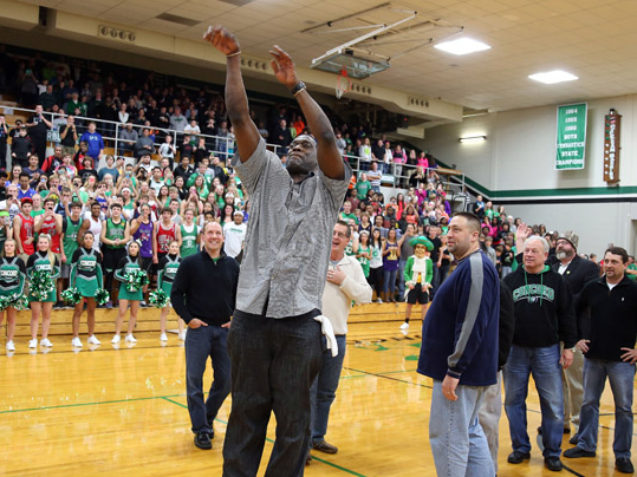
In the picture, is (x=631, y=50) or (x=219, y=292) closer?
(x=219, y=292)

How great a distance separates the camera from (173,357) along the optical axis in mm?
9087

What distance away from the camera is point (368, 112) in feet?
78.9

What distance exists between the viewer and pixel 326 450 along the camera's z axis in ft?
17.6

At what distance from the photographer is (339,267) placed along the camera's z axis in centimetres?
507

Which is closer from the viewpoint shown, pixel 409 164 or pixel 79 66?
pixel 79 66

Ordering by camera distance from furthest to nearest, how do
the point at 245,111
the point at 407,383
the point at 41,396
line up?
the point at 407,383
the point at 41,396
the point at 245,111

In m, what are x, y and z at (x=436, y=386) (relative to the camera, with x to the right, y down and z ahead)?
(0.69, 0.87, 4.06)

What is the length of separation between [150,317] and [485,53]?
1085 centimetres

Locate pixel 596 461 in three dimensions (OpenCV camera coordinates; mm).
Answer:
(2197, 1767, 5563)

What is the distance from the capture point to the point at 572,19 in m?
14.4

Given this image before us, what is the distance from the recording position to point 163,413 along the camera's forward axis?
20.2ft

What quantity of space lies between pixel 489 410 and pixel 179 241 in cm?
738

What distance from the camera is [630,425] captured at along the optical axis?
5.46m

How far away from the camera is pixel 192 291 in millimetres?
5258

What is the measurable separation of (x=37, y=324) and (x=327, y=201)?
6991 millimetres

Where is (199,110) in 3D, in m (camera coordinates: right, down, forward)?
(-3.45, -3.70, 19.42)

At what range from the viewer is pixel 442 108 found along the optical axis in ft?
77.6

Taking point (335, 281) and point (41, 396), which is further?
point (41, 396)

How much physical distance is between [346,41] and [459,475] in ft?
45.8

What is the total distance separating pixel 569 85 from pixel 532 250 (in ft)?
53.7

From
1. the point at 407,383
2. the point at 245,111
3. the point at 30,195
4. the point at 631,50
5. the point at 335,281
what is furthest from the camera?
the point at 631,50

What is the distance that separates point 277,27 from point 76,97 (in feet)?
16.7
